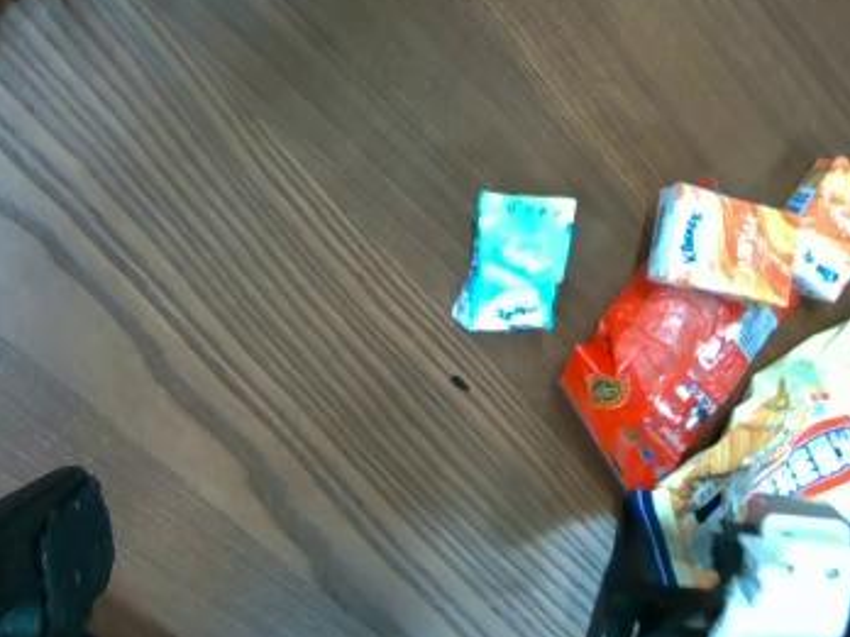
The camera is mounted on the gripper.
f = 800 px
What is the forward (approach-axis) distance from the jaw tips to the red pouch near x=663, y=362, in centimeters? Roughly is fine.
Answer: ~28 centimeters
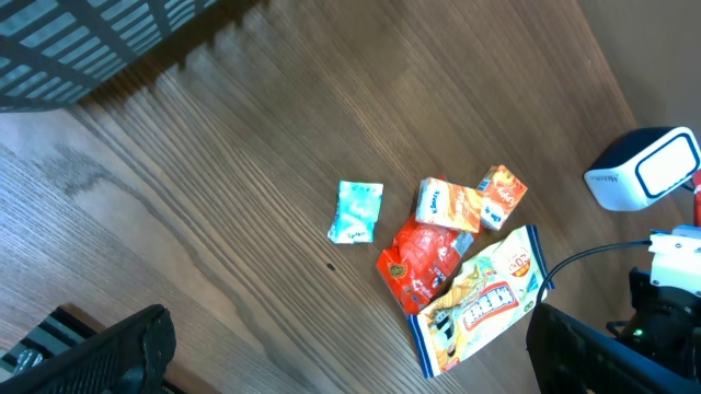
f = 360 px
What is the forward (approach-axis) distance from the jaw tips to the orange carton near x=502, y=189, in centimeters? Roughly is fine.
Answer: ~35 centimeters
